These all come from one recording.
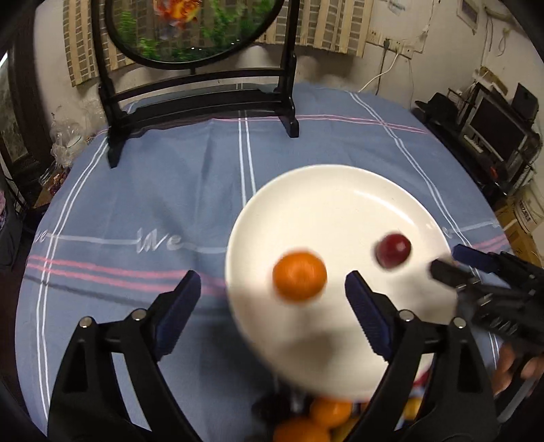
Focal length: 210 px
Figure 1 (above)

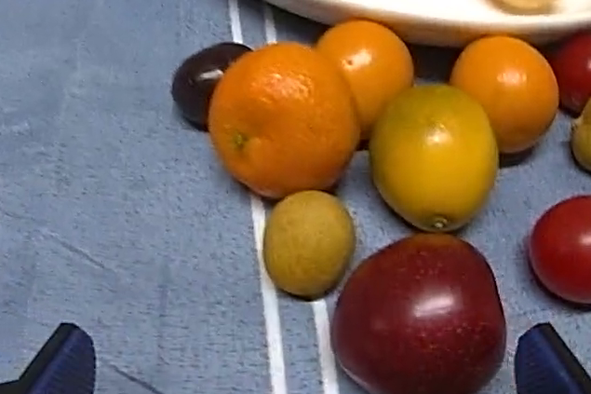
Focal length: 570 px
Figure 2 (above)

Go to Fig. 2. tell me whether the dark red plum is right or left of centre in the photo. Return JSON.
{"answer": "right"}
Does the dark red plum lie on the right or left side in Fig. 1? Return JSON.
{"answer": "right"}
